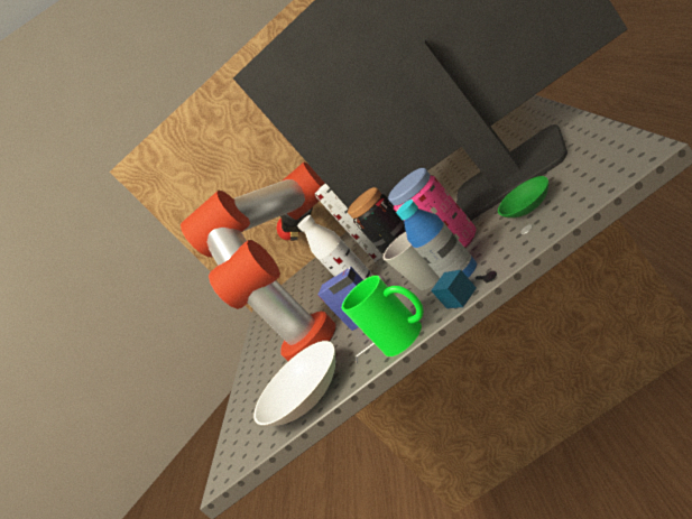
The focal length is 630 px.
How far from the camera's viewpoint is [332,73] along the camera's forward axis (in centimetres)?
109.0

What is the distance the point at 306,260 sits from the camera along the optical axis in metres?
1.631

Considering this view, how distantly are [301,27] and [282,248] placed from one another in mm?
668

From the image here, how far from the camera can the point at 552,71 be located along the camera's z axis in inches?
40.24

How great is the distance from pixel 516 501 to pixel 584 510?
0.227 metres

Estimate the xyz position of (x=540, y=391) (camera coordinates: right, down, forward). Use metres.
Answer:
(0.552, 0.377, 1.786)

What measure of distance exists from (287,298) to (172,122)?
63.1 centimetres

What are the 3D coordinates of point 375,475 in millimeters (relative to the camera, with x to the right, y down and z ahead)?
(109, 815, 2368)

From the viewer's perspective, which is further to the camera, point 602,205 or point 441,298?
point 441,298

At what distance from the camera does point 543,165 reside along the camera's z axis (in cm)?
103.2

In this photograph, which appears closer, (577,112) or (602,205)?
(602,205)

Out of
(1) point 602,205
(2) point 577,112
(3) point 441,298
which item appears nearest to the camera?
(1) point 602,205

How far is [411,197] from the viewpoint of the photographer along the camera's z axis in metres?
0.987

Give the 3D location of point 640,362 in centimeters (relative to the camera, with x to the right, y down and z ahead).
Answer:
(83.0, 29.0, 176.3)

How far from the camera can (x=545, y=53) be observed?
39.79 inches

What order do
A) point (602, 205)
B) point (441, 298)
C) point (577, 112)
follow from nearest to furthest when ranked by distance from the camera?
point (602, 205) < point (441, 298) < point (577, 112)

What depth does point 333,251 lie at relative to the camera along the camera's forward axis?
115.1 cm

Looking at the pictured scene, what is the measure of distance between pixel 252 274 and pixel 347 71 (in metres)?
0.382

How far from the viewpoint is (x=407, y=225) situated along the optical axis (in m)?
0.923

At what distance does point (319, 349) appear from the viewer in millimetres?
1047

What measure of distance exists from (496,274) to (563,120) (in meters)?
0.428

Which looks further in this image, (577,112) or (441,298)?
(577,112)

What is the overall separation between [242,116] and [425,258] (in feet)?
2.465
